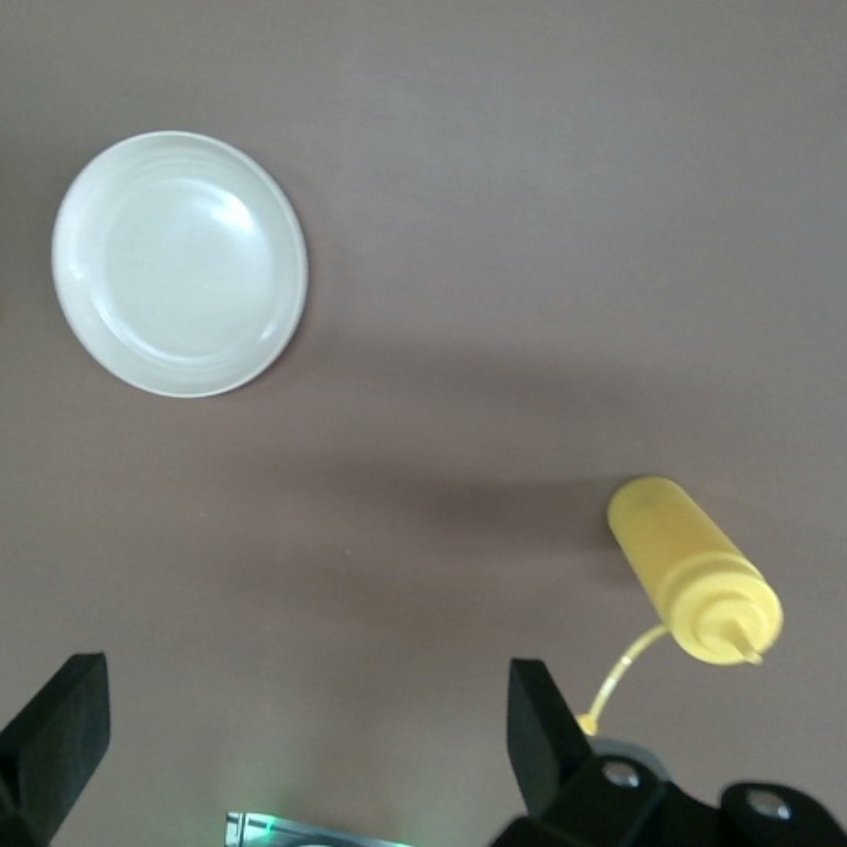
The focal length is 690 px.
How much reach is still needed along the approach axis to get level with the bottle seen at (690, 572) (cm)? 23.4 cm.
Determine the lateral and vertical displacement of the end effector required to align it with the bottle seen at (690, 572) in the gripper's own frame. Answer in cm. Right: 21.1 cm, down: 5.5 cm.
